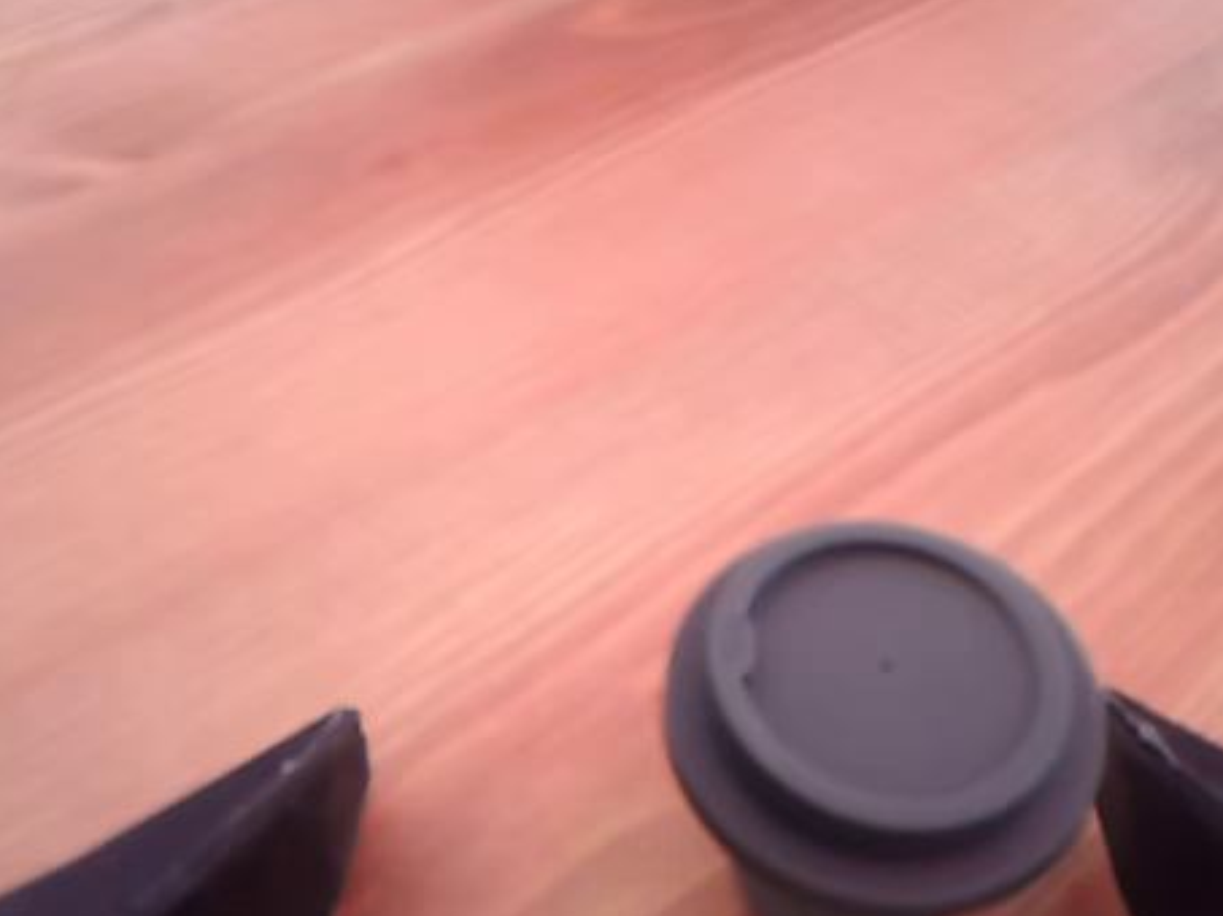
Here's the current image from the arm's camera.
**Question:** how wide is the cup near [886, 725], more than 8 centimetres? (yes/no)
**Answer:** no

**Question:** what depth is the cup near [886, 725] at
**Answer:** 9.6 centimetres

